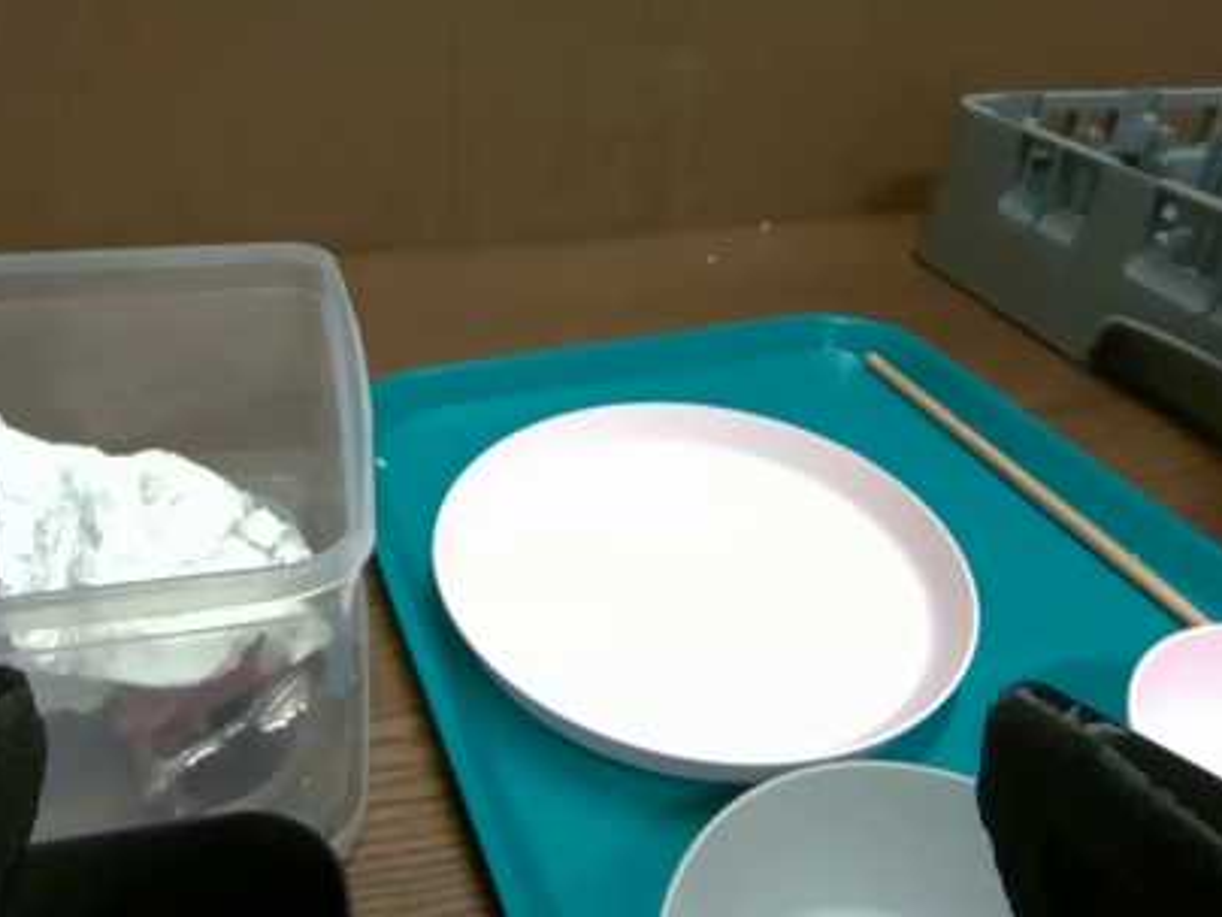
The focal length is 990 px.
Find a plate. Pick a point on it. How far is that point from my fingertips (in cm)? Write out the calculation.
Where the fingertips would meet: at (507, 724), depth ≈ 9.5 cm
Plate: at (706, 582), depth ≈ 35.8 cm
Ahead = object depth − fingertip depth = 35.8 − 9.5 = 26.3 cm
Right of the fingertips ≈ 6.9 cm
Down from the fingertips ≈ 4.1 cm
Distance = √(ahead² + right² + down²) = √(26.3² + 6.9² + 4.1²) = 27.5 cm
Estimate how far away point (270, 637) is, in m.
0.21
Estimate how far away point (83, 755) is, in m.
0.22
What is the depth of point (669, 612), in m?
0.34
